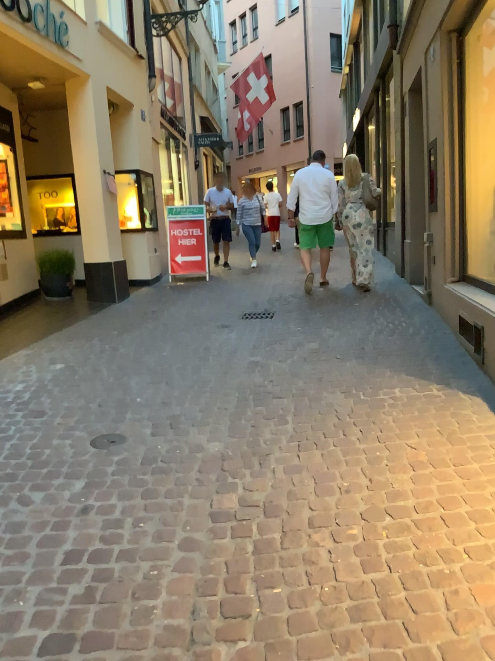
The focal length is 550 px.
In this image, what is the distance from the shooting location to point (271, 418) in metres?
3.28

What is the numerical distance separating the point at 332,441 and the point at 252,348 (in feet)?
6.42

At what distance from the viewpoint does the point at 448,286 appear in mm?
4789

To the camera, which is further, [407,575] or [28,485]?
[28,485]

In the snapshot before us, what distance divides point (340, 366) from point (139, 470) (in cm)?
187

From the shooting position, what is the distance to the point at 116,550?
2105 mm

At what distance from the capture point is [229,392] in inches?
148

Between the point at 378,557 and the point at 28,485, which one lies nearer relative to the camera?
the point at 378,557

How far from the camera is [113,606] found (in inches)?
71.5

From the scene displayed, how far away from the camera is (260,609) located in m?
1.77

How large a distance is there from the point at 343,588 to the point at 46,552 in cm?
112

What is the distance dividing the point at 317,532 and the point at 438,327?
3.10m

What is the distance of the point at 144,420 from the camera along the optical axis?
3.34 metres

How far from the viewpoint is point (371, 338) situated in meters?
4.72

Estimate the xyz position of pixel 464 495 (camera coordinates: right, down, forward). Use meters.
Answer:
(0.89, 0.70, 2.25)

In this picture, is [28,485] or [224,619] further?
[28,485]

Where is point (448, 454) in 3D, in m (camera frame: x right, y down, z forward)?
(0.95, 0.62, 2.59)

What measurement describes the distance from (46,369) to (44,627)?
294cm

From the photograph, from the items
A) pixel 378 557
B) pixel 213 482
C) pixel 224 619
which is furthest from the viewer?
pixel 213 482

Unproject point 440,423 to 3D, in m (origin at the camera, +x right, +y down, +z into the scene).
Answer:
(1.03, 0.53, 2.92)

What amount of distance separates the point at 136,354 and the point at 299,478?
2558 millimetres

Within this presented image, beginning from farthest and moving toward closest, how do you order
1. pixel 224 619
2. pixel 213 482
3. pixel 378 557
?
pixel 213 482 > pixel 378 557 > pixel 224 619

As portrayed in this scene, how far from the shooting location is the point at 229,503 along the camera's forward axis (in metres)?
2.39
